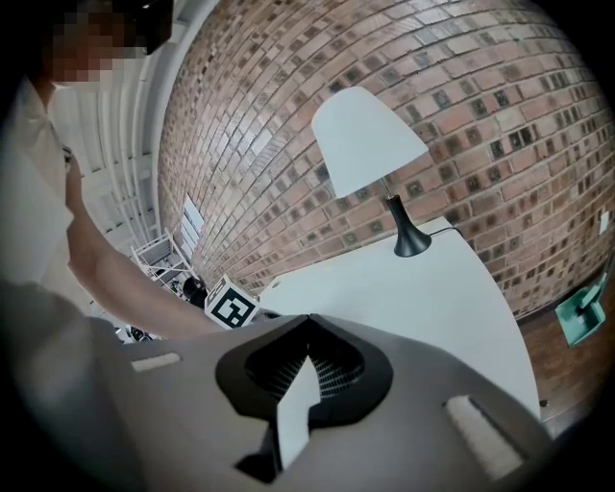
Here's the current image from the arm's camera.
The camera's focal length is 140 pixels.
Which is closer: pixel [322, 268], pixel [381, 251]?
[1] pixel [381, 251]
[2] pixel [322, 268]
1
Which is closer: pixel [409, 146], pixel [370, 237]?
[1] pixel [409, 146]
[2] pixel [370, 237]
1
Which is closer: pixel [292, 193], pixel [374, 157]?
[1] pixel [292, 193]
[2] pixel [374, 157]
2
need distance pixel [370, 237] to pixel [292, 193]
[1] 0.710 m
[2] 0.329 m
2
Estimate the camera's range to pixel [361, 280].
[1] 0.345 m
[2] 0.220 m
1
